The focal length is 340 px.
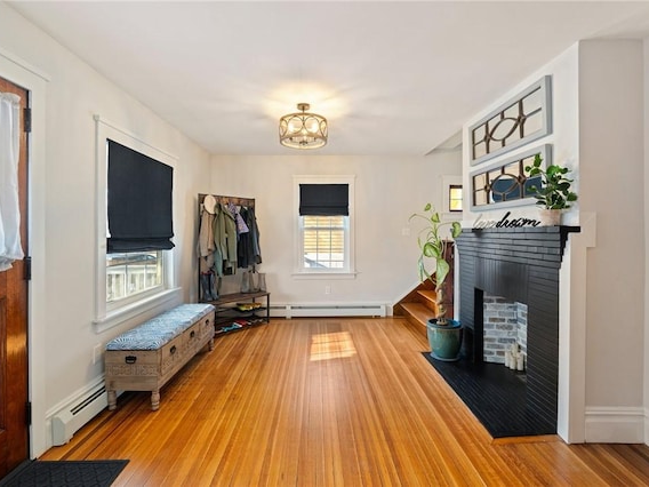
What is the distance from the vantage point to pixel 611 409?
78.4 inches

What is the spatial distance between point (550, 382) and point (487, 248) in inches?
43.9

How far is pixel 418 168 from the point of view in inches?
200

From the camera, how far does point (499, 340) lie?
316cm

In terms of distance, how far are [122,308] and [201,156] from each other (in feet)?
8.32

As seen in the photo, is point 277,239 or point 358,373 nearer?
point 358,373

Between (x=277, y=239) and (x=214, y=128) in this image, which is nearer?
(x=214, y=128)

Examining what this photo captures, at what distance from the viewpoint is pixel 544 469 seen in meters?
1.78

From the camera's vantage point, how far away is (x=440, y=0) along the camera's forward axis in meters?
1.64

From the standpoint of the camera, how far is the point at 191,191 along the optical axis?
429 centimetres

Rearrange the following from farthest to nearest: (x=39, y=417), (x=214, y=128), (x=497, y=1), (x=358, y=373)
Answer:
1. (x=214, y=128)
2. (x=358, y=373)
3. (x=39, y=417)
4. (x=497, y=1)

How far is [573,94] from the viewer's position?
2036 mm

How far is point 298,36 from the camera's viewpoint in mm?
1955

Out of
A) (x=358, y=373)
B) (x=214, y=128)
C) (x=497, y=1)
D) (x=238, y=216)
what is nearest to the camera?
(x=497, y=1)

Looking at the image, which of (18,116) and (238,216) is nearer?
(18,116)

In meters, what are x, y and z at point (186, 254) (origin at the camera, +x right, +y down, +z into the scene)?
(-1.66, 0.13, 4.12)

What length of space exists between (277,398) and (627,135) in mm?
2943

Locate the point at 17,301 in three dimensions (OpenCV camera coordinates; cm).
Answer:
(-164, 31, 185)

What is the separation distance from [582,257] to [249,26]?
2.35 metres

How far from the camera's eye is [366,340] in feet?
13.2

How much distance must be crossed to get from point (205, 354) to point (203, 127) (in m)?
2.45

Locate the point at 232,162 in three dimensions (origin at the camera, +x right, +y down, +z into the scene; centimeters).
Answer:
(-137, -120, 507)

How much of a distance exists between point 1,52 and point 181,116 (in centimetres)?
167
